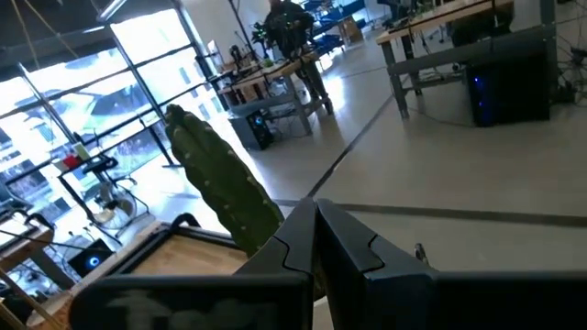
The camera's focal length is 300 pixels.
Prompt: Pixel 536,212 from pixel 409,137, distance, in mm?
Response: Roughly 1269 millimetres.

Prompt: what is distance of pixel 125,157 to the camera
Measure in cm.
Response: Roughly 447.7 centimetres.

